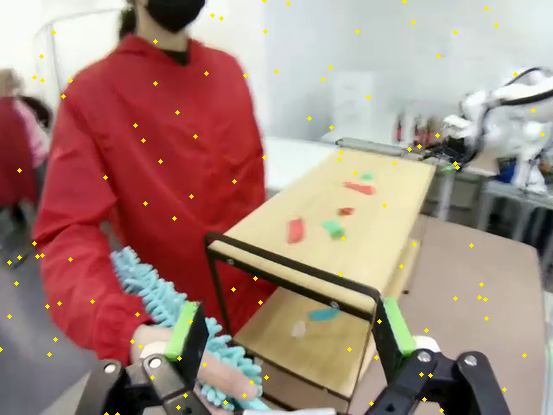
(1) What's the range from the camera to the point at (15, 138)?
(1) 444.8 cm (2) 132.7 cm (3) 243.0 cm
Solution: 2
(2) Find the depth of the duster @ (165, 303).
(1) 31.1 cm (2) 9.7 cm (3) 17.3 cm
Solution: 1
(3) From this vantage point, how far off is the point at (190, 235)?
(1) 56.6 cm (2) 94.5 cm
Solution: 1
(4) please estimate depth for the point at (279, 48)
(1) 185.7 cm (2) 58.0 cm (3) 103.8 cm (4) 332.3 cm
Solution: 1
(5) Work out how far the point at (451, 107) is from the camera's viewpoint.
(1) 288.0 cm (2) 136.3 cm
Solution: 1
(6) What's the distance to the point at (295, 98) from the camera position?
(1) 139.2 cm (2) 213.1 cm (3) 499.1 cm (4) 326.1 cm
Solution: 2
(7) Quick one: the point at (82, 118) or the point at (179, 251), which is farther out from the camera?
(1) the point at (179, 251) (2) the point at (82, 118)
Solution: 1
